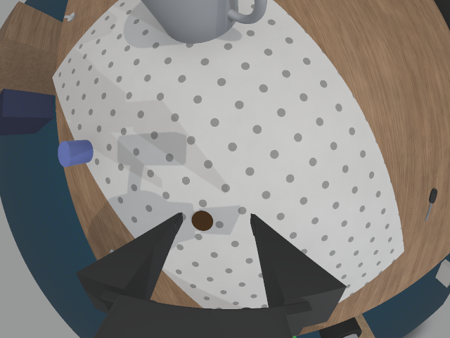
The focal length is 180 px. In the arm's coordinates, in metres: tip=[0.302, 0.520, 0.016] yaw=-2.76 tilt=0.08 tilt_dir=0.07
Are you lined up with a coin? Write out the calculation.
Coin: pixel (202, 220)
Going straight down, the gripper lands at: (220, 206)
Offset right in the image: about -0.020 m
Offset up in the image: about -0.018 m
Image right, in the arm's axes = (cos(yaw), sin(yaw)) = (cos(-2.76), sin(-2.76)) = (-0.928, -0.372)
Image up, in the arm's axes = (-sin(yaw), cos(yaw)) = (0.372, -0.928)
Move = offset right * image right + offset up * image up = -0.020 * (-0.928, -0.372) + (-0.018) * (0.372, -0.928) = (0.012, 0.024) m
Goal = tip + move = (0.302, 0.520) + (0.012, 0.024) = (0.314, 0.544) m
Length of the move = sqrt(0.012^2 + 0.024^2) = 0.027 m
Lined up (within 0.02 m)? 0.027 >= 0.02, so no
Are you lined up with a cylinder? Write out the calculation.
Cylinder: pixel (74, 152)
Going straight down, the gripper lands at: (220, 206)
Offset right in the image: about -0.172 m
Offset up in the image: about 0.061 m
Image right, in the arm's axes = (cos(yaw), sin(yaw)) = (cos(-2.76), sin(-2.76)) = (-0.928, -0.372)
Image up, in the arm's axes = (-sin(yaw), cos(yaw)) = (0.372, -0.928)
Move = offset right * image right + offset up * image up = -0.172 * (-0.928, -0.372) + 0.061 * (0.372, -0.928) = (0.182, 0.007) m
Goal = tip + move = (0.302, 0.520) + (0.182, 0.007) = (0.484, 0.527) m
Length of the move = sqrt(0.182^2 + 0.007^2) = 0.182 m
Lined up (within 0.02 m)? 0.182 >= 0.02, so no
